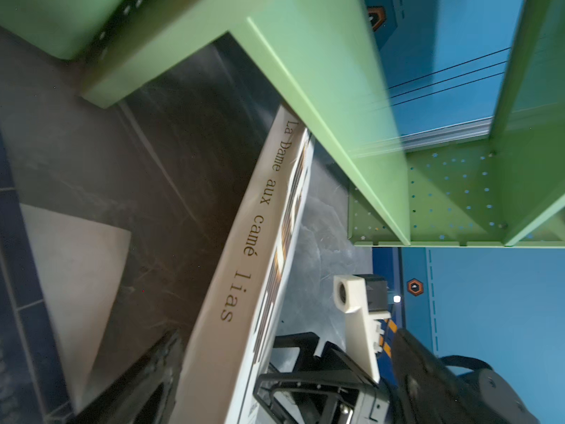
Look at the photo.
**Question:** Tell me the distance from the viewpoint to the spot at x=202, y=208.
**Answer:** ~21.5 cm

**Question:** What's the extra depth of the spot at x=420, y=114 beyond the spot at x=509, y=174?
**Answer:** ~25.9 cm

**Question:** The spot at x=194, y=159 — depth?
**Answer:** ~21.1 cm

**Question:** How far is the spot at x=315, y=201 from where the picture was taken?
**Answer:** ~40.8 cm

